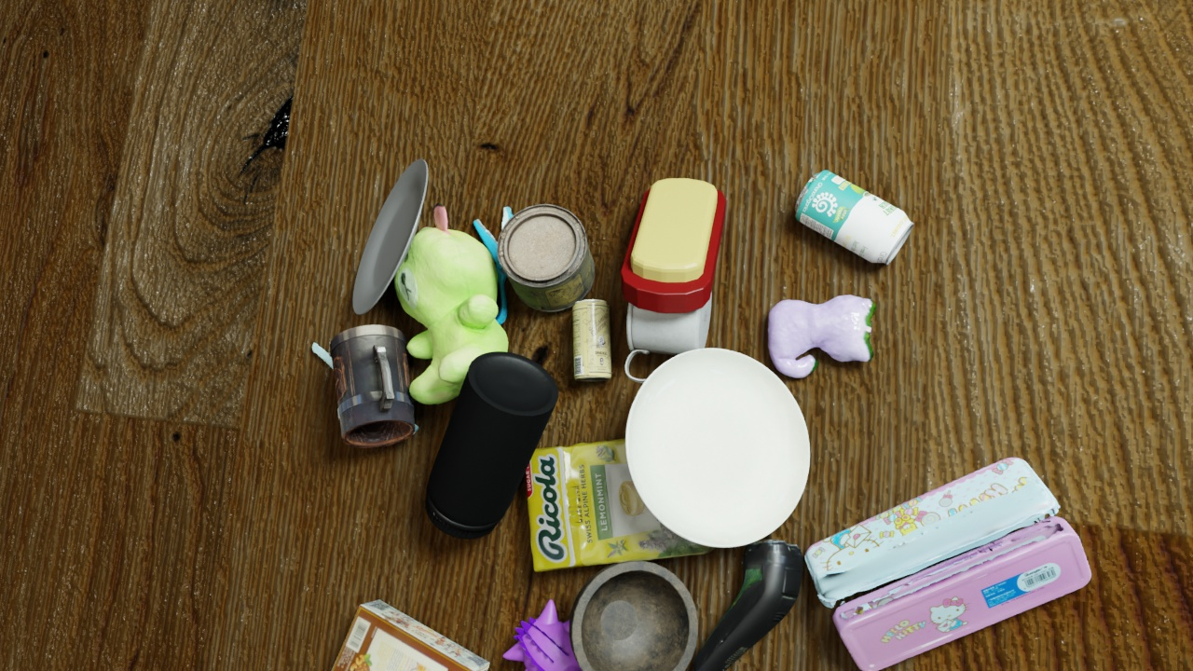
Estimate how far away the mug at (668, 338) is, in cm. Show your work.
Edge pixels: (626, 376), (711, 295)
Physical size parallel to the image plane ≈ 11.4 cm
Size in the image = √((711 − 626)² + (376 − 295)²) = 117 px
Focal length ≈ 860 px
Distance from the camera = focal length × physical size ÷ size in the image = 860 × 11.4 ÷ 117 = 83.8 cm
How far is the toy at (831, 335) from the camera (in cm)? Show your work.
Edge pixels: (767, 335), (870, 335)
Physical size parallel to the image plane ≈ 9.8 cm
Size in the image = 870 − 767 = 103 px
Distance from the camera = focal length × physical size ÷ size in the image = 860 × 9.8 ÷ 103 = 81.8 cm
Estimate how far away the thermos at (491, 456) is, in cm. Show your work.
Edge pixels: (524, 357), (448, 534)
Physical size parallel to the image plane ≈ 18.7 cm
Size in the image = √((524 − 448)² + (534 − 357)²) = 193 px
Distance from the camera = focal length × physical size ÷ size in the image = 860 × 18.7 ÷ 193 = 83.3 cm
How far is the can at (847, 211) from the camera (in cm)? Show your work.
Edge pixels: (802, 188), (903, 245)
Physical size parallel to the image plane ≈ 10.9 cm
Size in the image = √((903 − 802)² + (245 − 188)²) = 116 px
Distance from the camera = focal length × physical size ÷ size in the image = 860 × 10.9 ÷ 116 = 80.8 cm
